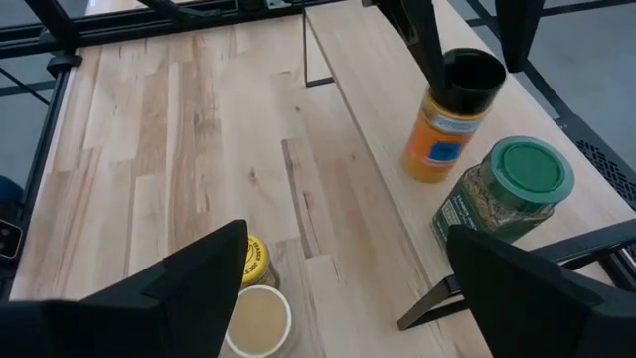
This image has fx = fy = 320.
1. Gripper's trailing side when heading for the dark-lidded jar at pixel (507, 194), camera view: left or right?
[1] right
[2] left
[2]
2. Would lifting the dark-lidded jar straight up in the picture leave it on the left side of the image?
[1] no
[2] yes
[1]
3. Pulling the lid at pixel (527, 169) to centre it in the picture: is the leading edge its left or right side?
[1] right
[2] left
[2]
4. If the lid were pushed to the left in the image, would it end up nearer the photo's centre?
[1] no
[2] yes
[2]
